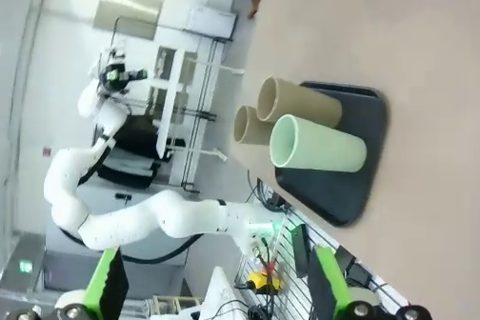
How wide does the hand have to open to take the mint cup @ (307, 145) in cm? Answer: About 7 centimetres.
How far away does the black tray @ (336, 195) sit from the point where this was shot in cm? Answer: About 63 centimetres.
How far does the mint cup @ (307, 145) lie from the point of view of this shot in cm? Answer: About 51 centimetres.
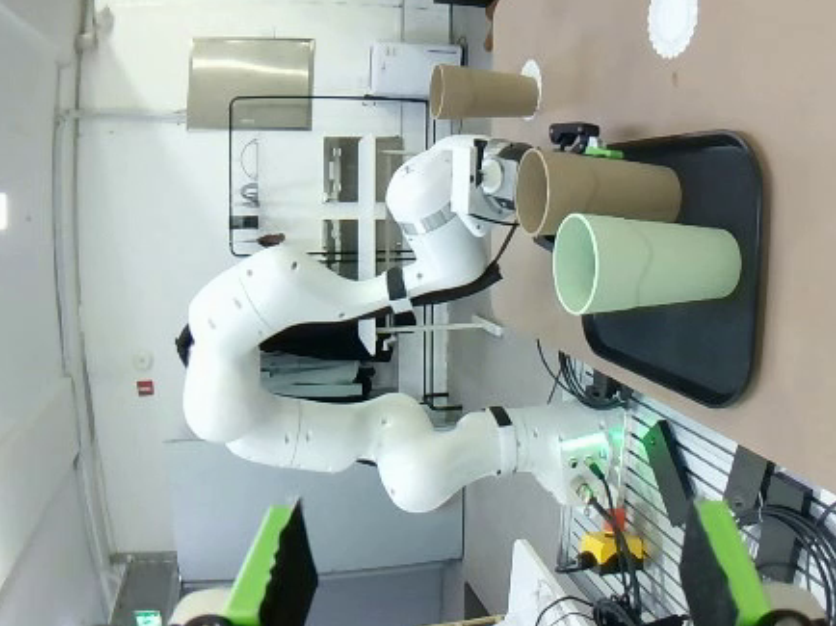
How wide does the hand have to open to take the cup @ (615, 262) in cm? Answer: About 7 centimetres.
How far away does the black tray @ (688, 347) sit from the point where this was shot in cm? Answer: About 69 centimetres.
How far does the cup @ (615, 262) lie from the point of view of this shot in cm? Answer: About 55 centimetres.
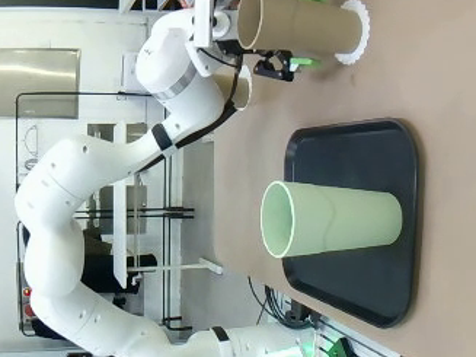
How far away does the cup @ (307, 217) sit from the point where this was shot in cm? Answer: About 55 centimetres.
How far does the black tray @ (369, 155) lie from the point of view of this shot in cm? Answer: About 66 centimetres.
